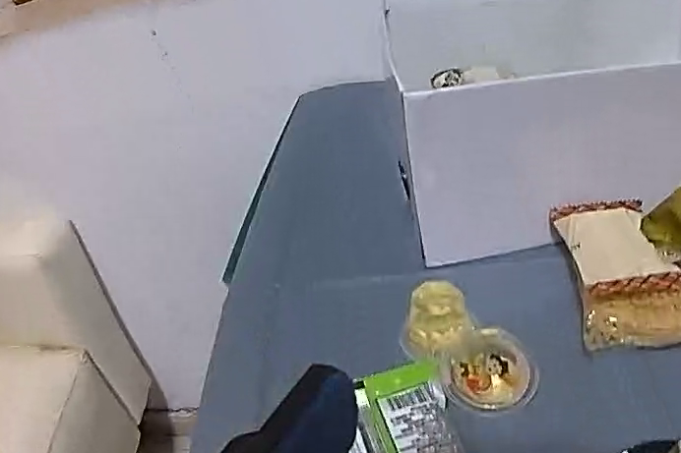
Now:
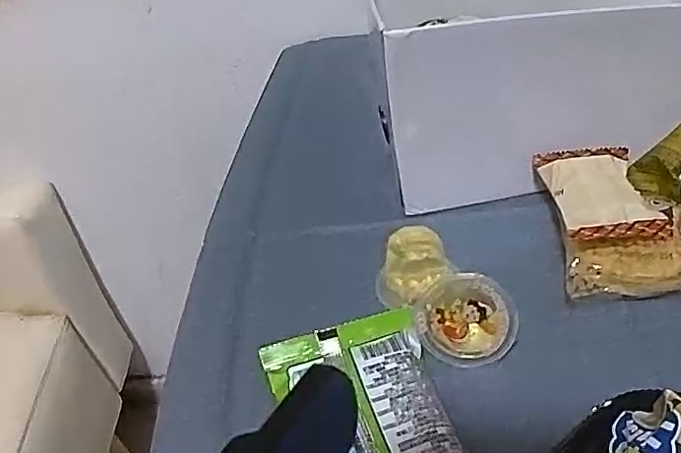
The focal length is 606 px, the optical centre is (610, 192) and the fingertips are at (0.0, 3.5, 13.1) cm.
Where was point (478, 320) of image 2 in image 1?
[500, 373]
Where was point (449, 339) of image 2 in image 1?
[472, 391]
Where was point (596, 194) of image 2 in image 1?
[612, 247]
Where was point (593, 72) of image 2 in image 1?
[607, 128]
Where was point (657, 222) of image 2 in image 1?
[671, 275]
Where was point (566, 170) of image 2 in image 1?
[582, 224]
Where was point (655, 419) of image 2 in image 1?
out of view
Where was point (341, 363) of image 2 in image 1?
[368, 414]
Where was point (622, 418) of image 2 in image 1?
out of view
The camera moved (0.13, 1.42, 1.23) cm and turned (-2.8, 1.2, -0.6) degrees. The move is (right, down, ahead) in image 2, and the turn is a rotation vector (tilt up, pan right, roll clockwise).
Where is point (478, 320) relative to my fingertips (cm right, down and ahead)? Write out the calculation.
Match in image 1: (500, 373)
Lens distortion: too large to triangulate
Estimated depth: about 27.0 cm
Right of the camera: about -6.1 cm
Down from the camera: about 5.9 cm
From the fingertips = (right, down, depth) - fingertips = (-6.1, 5.9, 27.0) - (0.0, 3.5, 13.1) = (-6.1, 2.4, 13.9) cm
Between the fingers? no
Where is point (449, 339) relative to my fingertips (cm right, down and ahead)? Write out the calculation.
Match in image 1: (472, 391)
Lens distortion: too large to triangulate
Estimated depth: about 26.9 cm
Right of the camera: about -7.5 cm
Down from the camera: about 6.8 cm
From the fingertips = (right, down, depth) - fingertips = (-7.5, 6.8, 26.9) - (0.0, 3.5, 13.1) = (-7.5, 3.3, 13.8) cm
Between the fingers? no
